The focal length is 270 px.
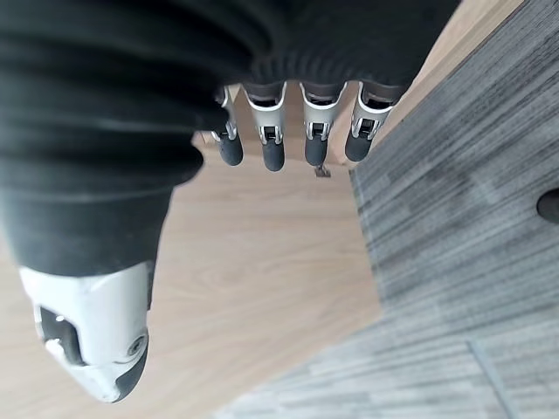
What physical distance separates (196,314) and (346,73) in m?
0.410

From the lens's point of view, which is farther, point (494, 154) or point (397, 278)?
point (397, 278)

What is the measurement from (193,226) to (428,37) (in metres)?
0.417

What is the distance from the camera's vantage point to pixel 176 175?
0.206 feet

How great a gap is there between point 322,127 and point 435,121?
59.0 cm

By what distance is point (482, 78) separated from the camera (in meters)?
0.533

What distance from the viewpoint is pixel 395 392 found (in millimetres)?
756

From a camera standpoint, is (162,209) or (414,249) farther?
(414,249)

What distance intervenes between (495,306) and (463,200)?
8.90 inches

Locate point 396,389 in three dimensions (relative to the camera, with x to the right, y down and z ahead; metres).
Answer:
(0.358, 0.456, 0.750)

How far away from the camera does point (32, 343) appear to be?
306mm

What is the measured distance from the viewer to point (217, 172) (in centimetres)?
50.4

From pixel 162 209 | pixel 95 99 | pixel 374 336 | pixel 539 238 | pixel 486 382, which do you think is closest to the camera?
pixel 95 99

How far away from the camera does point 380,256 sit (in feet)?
2.432

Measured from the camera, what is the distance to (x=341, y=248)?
66.6cm

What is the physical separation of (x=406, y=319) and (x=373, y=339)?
131 millimetres

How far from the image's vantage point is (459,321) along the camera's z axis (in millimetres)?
611

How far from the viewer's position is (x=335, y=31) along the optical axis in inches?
2.40

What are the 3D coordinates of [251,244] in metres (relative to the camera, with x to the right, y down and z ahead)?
(-0.026, 0.041, 0.511)

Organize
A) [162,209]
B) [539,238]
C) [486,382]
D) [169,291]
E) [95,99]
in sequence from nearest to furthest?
[95,99], [162,209], [169,291], [539,238], [486,382]

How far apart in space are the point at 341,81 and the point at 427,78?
2.055ft

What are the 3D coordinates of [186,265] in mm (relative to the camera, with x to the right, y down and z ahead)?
(-124, 67, 429)

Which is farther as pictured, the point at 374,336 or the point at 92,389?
the point at 374,336
